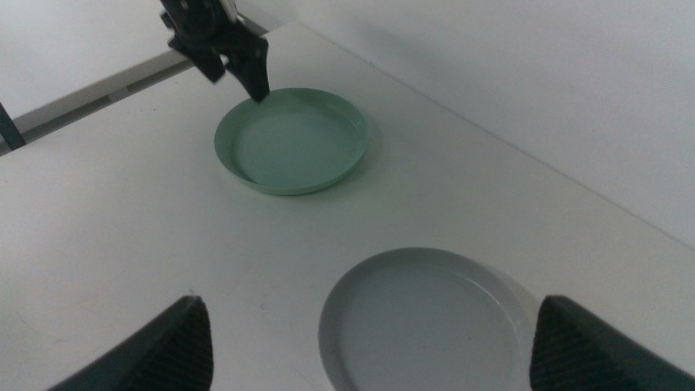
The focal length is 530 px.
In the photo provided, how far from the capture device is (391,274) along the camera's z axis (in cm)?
52.3

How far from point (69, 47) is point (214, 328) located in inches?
21.71

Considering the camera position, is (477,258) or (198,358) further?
(477,258)

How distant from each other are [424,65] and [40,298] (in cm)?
51.8

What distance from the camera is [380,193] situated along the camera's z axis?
615 millimetres

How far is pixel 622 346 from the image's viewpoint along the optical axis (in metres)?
0.09

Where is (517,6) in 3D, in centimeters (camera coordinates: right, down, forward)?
(17.6, -19.6, 55.7)

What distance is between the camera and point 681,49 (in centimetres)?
46.2

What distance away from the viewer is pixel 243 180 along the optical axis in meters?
0.60

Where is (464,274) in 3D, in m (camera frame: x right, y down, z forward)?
(0.115, 0.078, 0.527)

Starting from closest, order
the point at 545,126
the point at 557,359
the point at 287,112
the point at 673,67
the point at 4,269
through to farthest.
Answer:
the point at 557,359 → the point at 673,67 → the point at 4,269 → the point at 545,126 → the point at 287,112

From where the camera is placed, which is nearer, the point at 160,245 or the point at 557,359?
the point at 557,359

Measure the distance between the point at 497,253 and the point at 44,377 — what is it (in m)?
0.44

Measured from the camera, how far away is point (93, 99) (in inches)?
29.22

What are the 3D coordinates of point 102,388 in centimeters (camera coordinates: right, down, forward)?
(-3.6, 2.9, 7.8)

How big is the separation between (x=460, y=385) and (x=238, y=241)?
261 mm

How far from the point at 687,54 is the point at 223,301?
46.8cm

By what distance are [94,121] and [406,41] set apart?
423 millimetres

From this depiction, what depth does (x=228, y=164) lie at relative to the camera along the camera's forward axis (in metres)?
0.62

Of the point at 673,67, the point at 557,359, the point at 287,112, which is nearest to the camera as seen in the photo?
the point at 557,359

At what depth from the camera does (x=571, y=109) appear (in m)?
0.57

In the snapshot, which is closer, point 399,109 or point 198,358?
point 198,358

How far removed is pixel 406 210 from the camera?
59.7cm
